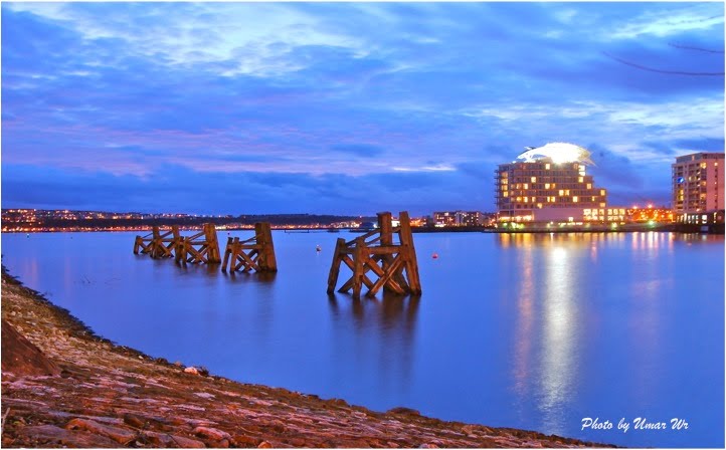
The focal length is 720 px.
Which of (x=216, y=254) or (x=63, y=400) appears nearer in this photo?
(x=63, y=400)

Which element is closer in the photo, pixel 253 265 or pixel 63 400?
pixel 63 400

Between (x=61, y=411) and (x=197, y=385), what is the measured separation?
3.71 m

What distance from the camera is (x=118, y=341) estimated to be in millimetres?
18047

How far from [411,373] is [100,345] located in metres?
6.18

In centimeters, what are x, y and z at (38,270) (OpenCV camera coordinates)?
(-2158, 304, 4803)

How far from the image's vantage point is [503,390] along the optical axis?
43.0 ft

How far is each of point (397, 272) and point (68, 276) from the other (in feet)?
79.2

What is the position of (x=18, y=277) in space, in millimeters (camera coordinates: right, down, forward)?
(-19773, 3031, 41438)

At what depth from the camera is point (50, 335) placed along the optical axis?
1262 centimetres

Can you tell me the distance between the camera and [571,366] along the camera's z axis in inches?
608

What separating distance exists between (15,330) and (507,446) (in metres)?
5.35

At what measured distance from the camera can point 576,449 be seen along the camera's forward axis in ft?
24.5

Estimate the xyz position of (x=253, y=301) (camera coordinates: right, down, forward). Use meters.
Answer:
(-4.09, 2.88, 27.05)

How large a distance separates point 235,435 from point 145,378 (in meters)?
3.65

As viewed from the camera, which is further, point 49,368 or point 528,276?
point 528,276

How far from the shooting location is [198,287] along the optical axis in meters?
32.7

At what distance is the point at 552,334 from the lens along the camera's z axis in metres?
20.0

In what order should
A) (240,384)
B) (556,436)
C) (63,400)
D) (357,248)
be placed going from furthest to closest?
(357,248), (240,384), (556,436), (63,400)

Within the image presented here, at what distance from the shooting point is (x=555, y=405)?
39.3 feet

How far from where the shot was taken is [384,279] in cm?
2491

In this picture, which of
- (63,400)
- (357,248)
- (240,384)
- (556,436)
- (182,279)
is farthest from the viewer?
(182,279)

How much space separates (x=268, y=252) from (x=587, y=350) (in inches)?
1003
